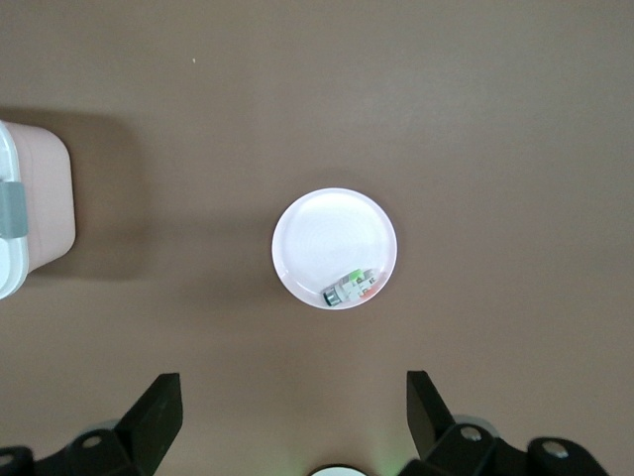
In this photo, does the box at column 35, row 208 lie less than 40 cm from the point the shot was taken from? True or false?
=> false
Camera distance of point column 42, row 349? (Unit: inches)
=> around 25.4 in
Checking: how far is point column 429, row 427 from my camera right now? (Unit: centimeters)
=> around 11.6 cm
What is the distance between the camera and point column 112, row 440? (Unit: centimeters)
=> around 10.5 cm
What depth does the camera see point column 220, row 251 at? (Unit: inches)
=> around 23.3 in
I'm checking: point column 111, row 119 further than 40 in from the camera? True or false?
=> false
